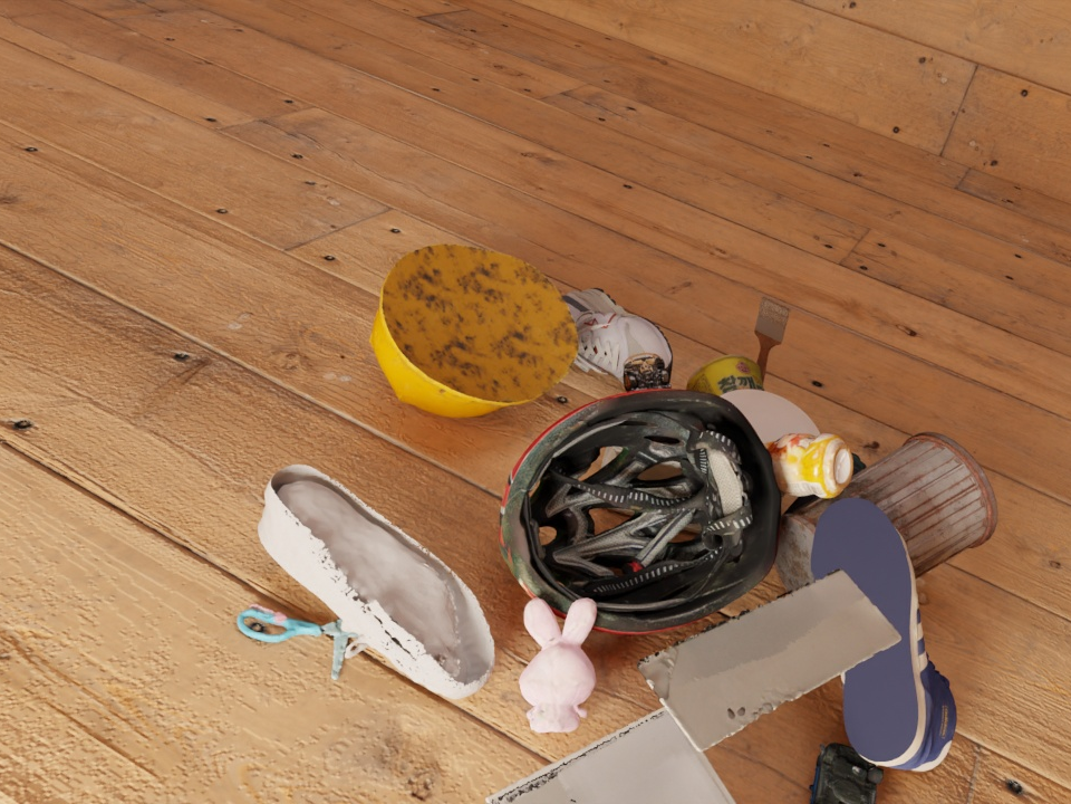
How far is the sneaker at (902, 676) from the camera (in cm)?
90.2
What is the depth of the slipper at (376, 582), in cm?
85.2
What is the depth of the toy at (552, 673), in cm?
84.9
